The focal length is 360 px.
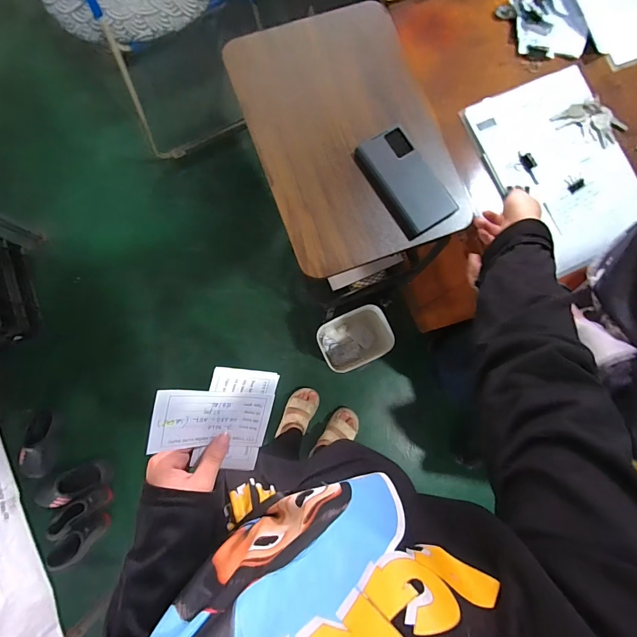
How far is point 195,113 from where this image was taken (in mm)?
1475

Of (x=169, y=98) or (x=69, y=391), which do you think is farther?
(x=169, y=98)

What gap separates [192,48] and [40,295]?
1.032m

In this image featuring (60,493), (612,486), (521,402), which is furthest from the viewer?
(60,493)

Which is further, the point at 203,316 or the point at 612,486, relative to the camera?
the point at 203,316

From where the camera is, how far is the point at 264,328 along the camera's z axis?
1.196 m

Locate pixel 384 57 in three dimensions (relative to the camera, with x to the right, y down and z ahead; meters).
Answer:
(0.108, -0.417, 0.588)

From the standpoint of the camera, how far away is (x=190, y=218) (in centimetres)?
132.4

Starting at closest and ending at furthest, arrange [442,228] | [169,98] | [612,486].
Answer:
1. [612,486]
2. [442,228]
3. [169,98]

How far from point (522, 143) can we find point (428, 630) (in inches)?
25.65

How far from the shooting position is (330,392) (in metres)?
1.271

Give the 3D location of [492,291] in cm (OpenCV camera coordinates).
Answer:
(18.4, -2.8, 37.3)

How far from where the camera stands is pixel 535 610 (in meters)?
0.159

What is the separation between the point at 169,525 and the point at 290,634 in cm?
16.1

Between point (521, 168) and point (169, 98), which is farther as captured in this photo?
point (169, 98)

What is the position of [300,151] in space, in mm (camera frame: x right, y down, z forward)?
(-26, -257, 567)

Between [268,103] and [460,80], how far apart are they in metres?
0.312

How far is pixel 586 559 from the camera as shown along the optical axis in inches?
6.42

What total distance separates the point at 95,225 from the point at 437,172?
1.227 m

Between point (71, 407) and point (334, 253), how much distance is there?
1.166 m

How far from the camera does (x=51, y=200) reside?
1.319 m

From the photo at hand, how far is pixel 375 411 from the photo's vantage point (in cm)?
123.9

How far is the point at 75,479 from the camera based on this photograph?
1.159m
